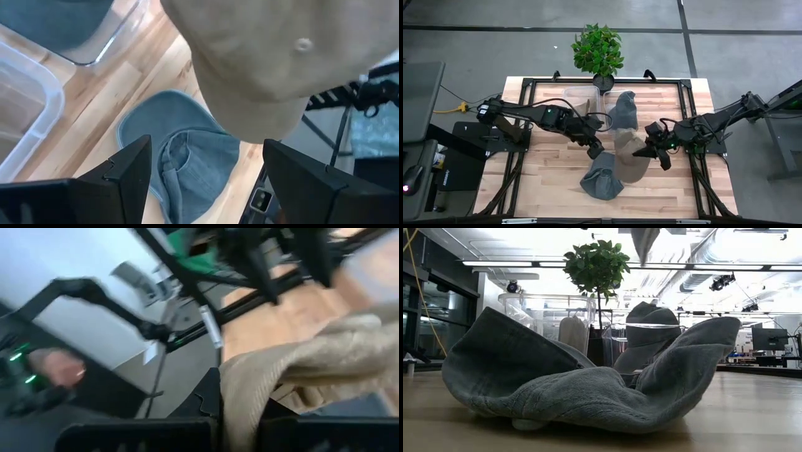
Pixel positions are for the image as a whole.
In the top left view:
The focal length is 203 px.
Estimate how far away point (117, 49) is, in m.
0.34
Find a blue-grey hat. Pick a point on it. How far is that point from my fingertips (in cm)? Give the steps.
Where the fingertips would meet: at (219, 149), depth ≈ 11.0 cm
Blue-grey hat: at (187, 155), depth ≈ 35.8 cm
Forward = object depth − fingertip depth = 35.8 − 11.0 = 24.8 cm
Right of the fingertips ≈ -3.4 cm
Down from the fingertips ≈ 5.6 cm
Straight-line distance = √(forward² + right² + down²) = √(24.8² + (-3.4)² + 5.6²) = 25.7 cm
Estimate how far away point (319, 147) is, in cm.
196.4
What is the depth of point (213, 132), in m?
0.36
